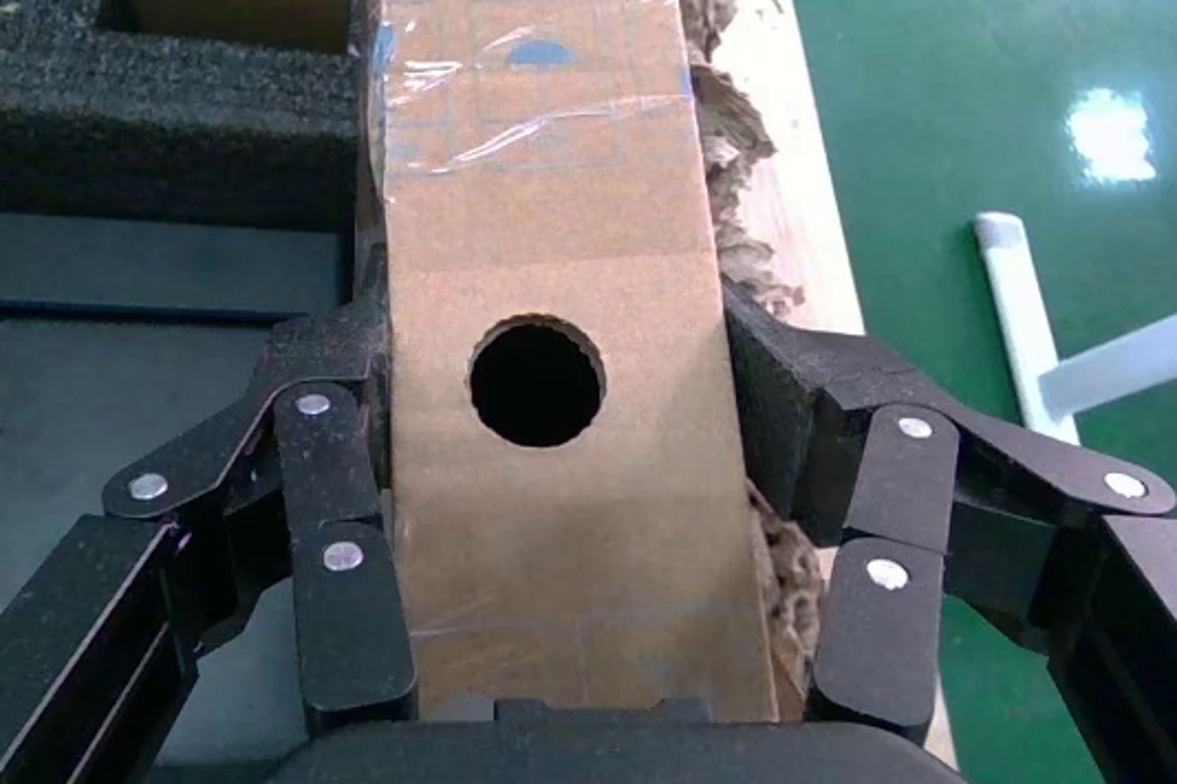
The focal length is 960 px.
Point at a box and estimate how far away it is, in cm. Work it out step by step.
Location: (571, 520)
Edge pixels: (391, 317), (717, 278)
Size in the image = √((717 - 391)² + (317 - 278)²) = 328 px
Actual size ≈ 4.9 cm
Distance from the camera = focal length × actual size / size in the image = 960 × 4.9 / 328 = 14.3 cm
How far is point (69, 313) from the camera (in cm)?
41.6
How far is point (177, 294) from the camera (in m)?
0.415
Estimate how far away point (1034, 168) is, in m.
1.759
